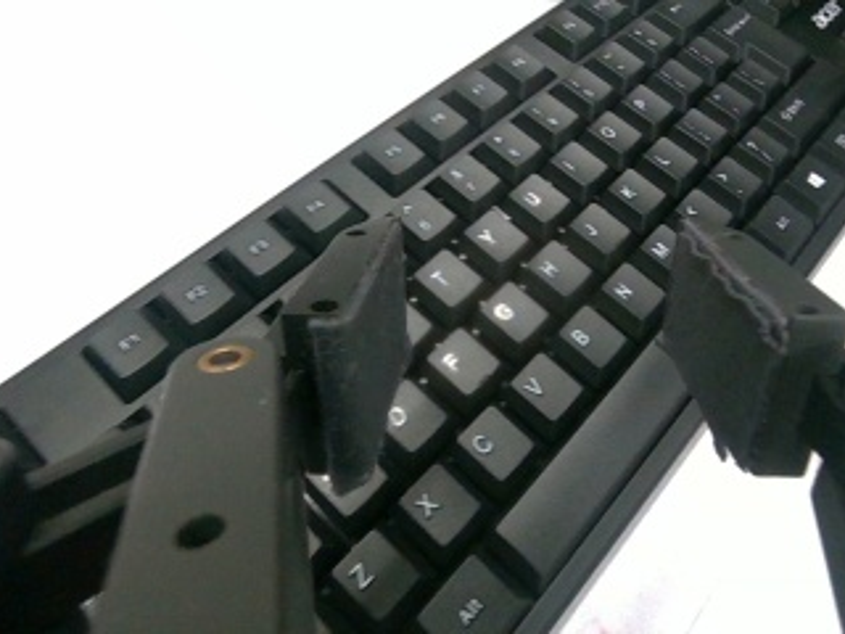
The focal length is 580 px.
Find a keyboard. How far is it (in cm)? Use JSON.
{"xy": [653, 112], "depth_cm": 18.8}
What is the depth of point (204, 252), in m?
0.150
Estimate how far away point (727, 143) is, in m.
0.189
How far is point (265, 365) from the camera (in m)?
0.076
